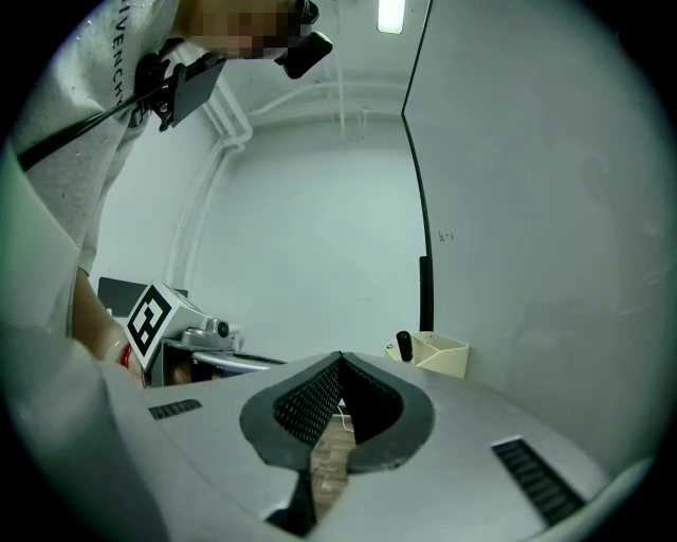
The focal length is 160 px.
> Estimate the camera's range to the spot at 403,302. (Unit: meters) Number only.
1.472
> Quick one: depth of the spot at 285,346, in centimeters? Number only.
144.9
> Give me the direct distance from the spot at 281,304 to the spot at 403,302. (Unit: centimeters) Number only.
119.4
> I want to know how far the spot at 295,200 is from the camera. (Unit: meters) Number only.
1.713
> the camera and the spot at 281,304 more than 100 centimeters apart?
yep
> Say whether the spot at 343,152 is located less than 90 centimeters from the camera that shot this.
nope
